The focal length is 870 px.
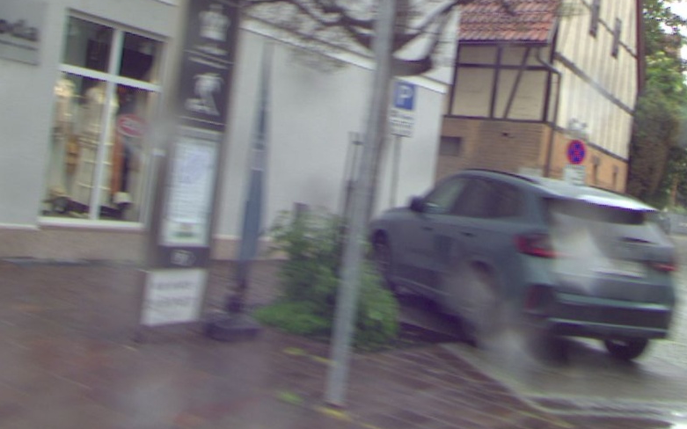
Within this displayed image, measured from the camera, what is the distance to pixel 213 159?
6627 millimetres

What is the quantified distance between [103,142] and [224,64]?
3.52 meters

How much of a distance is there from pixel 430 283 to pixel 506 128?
36.5 feet

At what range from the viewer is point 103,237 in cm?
959

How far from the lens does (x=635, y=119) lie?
2754 cm

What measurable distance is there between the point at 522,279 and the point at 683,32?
32.8 meters

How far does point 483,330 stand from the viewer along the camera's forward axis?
7973mm

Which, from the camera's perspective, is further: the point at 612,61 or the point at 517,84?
the point at 612,61

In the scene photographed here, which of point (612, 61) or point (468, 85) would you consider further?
point (612, 61)

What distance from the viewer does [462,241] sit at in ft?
28.1

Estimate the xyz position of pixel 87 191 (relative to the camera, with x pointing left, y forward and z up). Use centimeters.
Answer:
(297, 1011, 27)

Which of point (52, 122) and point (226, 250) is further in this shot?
point (226, 250)

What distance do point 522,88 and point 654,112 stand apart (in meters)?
9.38

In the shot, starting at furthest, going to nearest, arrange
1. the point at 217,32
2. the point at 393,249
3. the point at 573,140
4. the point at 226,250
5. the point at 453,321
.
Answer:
the point at 573,140 > the point at 226,250 > the point at 393,249 > the point at 453,321 > the point at 217,32

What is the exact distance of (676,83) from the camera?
30630 mm

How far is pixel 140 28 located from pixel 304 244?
332cm

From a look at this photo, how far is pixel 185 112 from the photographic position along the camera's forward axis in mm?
6240

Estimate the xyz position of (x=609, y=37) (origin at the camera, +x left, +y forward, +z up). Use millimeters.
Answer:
(-7317, 23536, 4695)

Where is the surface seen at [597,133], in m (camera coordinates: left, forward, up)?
(-6.95, 23.53, 2.13)

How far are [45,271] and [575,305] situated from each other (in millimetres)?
5172

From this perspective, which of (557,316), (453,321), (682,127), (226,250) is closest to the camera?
(557,316)

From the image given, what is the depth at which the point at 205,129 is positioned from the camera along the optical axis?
6476mm

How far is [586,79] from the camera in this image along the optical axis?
21901 millimetres
